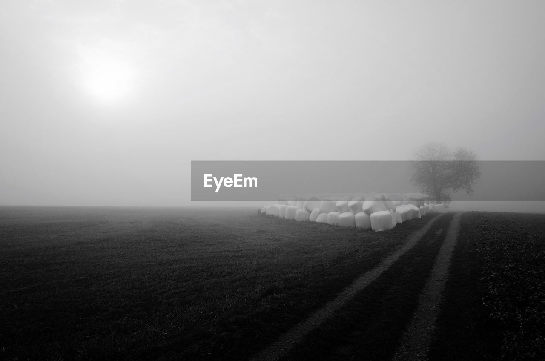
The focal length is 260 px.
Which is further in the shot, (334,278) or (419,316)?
(334,278)

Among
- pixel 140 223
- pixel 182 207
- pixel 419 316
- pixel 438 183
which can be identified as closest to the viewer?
pixel 419 316

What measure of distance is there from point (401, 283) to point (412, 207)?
26.1m

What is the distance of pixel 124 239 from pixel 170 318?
607 inches

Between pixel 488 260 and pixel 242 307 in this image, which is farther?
pixel 488 260

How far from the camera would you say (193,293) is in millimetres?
10727

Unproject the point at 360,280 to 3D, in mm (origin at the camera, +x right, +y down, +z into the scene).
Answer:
(4136, 4694, 12000)

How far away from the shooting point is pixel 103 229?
26469 millimetres

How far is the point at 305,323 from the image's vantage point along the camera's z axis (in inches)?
324

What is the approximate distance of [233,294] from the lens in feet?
34.1

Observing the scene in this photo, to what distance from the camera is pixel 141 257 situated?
1619 cm

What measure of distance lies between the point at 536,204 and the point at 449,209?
72.0 feet

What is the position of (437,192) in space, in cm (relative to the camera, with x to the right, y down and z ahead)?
(3709, 264, 5778)

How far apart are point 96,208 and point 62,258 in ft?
175

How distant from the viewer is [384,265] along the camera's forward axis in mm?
14344

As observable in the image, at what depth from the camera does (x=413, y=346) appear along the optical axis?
22.4 ft

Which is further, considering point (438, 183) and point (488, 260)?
point (438, 183)

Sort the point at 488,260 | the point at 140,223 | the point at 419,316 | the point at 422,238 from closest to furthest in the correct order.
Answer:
the point at 419,316
the point at 488,260
the point at 422,238
the point at 140,223

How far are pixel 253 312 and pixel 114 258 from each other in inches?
456

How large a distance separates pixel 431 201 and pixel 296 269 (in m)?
55.9

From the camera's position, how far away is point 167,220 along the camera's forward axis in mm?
34344

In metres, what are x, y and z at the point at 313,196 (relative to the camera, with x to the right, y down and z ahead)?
(5.85, 2.27, 36.50)

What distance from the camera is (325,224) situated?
2989cm
